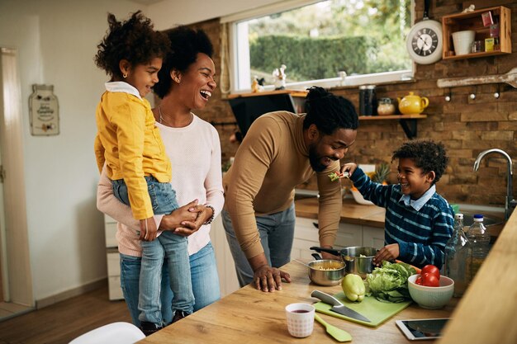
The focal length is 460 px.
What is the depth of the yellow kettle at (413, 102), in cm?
289.5
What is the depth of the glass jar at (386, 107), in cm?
303.9
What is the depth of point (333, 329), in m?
1.150
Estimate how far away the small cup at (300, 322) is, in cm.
114.7
